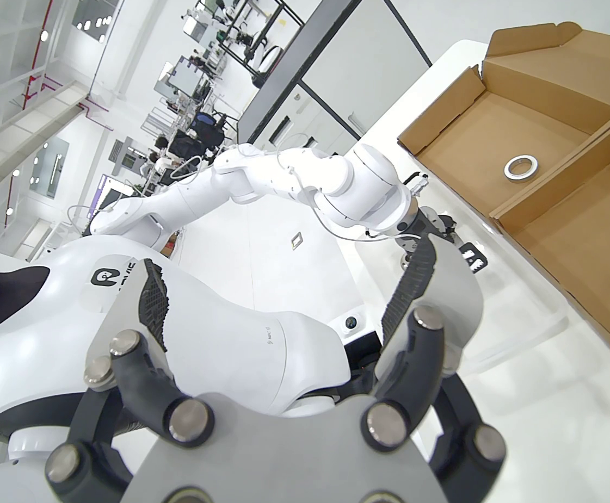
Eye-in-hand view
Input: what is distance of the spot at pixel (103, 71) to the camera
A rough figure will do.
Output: The photo places the spot at pixel (103, 71) at a depth of 4036 millimeters.
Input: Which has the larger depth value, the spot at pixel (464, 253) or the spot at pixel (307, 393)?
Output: Of the spot at pixel (464, 253) and the spot at pixel (307, 393), the more distant from the viewpoint is the spot at pixel (307, 393).
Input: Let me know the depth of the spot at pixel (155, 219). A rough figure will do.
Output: In this image, the depth of the spot at pixel (155, 219) is roughly 529 millimeters.
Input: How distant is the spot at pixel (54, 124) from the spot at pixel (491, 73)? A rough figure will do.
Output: distance from the spot at pixel (491, 73) to the spot at pixel (54, 124) is roughly 6349 millimeters
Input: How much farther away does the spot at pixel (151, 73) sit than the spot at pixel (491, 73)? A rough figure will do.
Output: The offset in depth of the spot at pixel (151, 73) relative to the spot at pixel (491, 73) is 3615 millimeters.
